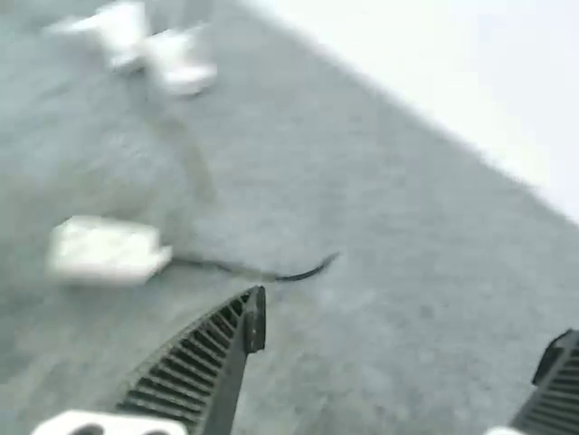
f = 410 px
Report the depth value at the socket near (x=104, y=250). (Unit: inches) 8.7 in
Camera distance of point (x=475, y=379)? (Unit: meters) 0.301 m
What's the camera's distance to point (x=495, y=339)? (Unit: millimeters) 327 mm
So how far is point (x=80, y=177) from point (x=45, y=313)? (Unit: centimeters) 8.5 cm
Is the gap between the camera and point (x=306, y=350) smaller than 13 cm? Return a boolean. false
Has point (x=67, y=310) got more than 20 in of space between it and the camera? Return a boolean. false
